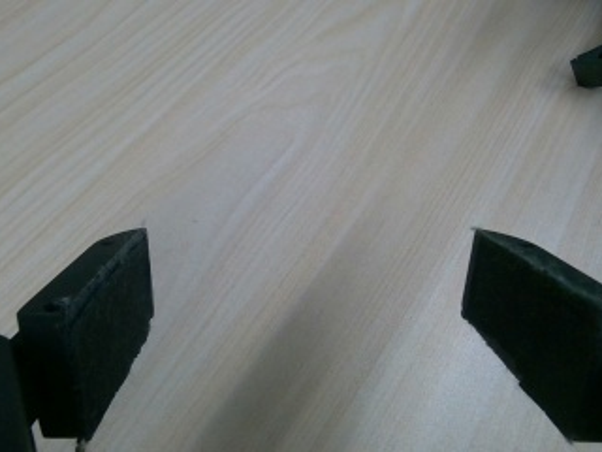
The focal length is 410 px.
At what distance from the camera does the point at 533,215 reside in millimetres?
189

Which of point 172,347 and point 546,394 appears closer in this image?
point 546,394

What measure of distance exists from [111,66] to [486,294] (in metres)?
0.203

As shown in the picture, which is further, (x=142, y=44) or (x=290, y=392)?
(x=142, y=44)

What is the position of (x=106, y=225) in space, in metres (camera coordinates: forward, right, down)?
(0.169, -0.083, 0.000)

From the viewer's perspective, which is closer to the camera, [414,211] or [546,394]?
[546,394]

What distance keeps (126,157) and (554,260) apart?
169 millimetres

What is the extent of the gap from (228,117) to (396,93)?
86 millimetres

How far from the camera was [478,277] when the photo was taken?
0.309 feet

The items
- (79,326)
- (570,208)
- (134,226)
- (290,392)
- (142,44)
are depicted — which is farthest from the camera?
(142,44)

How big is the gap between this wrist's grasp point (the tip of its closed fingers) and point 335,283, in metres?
0.058

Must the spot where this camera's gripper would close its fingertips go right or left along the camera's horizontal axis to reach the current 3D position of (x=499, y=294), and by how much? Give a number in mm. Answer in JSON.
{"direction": "right", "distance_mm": 40}

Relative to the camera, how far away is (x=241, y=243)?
0.171 m

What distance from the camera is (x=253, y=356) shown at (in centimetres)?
15.3

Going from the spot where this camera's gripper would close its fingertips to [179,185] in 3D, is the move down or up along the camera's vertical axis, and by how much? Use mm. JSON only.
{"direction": "up", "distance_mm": 26}

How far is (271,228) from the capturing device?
0.175m

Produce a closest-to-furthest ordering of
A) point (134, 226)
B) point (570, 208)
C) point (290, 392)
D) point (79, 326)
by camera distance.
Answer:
point (79, 326), point (290, 392), point (134, 226), point (570, 208)

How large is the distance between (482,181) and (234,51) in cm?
14.1

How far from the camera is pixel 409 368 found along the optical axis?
0.516 feet

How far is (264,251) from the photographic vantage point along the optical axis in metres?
0.171

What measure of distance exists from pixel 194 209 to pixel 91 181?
0.162 feet

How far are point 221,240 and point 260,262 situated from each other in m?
0.019

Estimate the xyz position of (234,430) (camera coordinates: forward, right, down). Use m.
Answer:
(0.143, -0.024, 0.072)

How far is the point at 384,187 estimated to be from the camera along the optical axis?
0.618 feet

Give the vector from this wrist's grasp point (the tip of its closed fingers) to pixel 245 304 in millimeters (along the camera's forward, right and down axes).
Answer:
(47, -24, 23)

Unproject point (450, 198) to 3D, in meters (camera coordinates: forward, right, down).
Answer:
(0.189, 0.067, -0.012)

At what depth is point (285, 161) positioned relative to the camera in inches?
7.47
